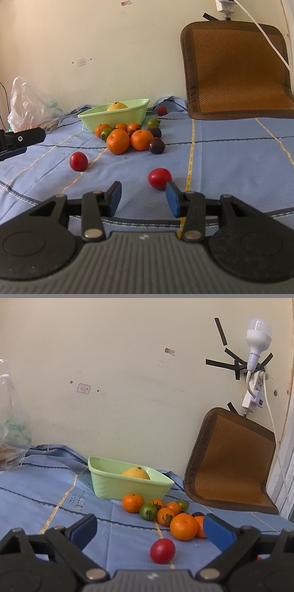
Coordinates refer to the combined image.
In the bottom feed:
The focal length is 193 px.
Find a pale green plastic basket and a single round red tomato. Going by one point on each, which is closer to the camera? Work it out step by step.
Pale green plastic basket: at (117, 487), depth ≈ 33.6 cm
Single round red tomato: at (162, 551), depth ≈ 20.1 cm
Compare the depths: 20.1 < 33.6
Closer to the camera: single round red tomato
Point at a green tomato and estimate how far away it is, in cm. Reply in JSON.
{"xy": [148, 512], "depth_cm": 29.9}
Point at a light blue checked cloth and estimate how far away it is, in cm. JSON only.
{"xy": [5, 500], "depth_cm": 21.5}
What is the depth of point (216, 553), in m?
0.252
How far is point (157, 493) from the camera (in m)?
0.366
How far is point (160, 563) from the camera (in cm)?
20.5
